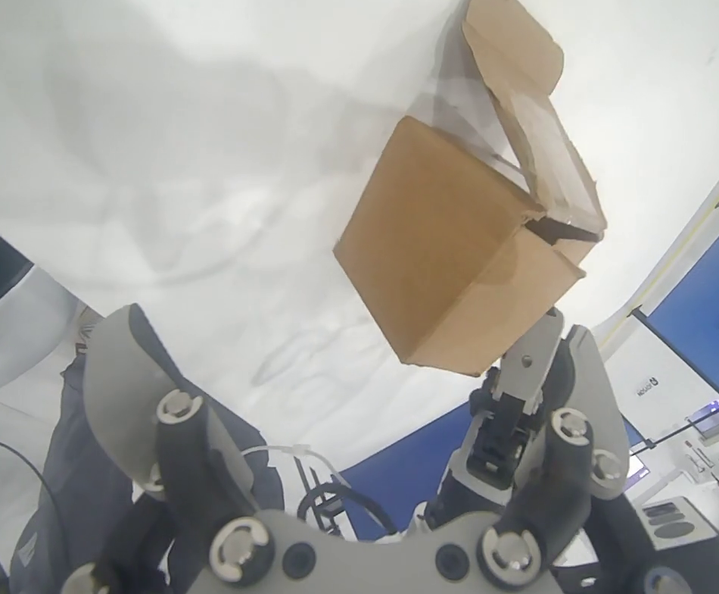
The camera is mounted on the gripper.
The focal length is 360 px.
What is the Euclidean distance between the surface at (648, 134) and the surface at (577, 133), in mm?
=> 95 mm
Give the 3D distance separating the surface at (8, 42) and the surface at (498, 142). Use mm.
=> 206 mm
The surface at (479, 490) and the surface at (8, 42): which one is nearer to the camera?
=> the surface at (8, 42)
